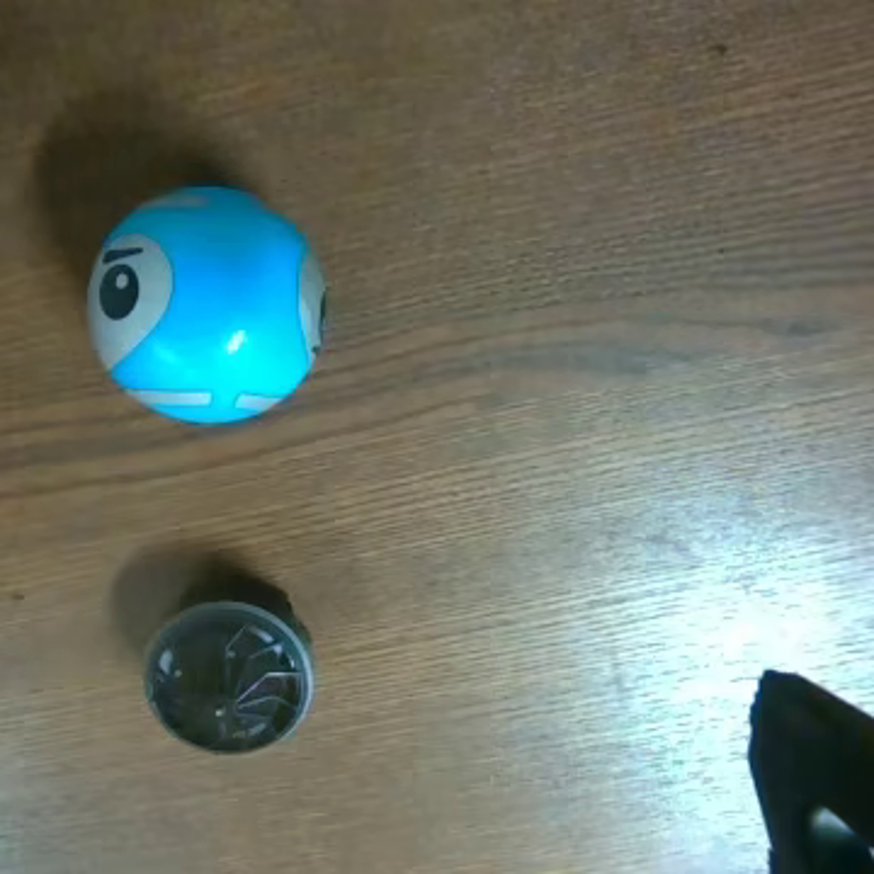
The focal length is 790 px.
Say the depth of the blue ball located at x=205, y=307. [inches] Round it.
7 inches
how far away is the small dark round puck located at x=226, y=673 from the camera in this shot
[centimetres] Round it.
24 centimetres
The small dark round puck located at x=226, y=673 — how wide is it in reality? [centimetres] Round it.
5 centimetres
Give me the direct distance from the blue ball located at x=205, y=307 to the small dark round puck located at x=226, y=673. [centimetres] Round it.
12 centimetres
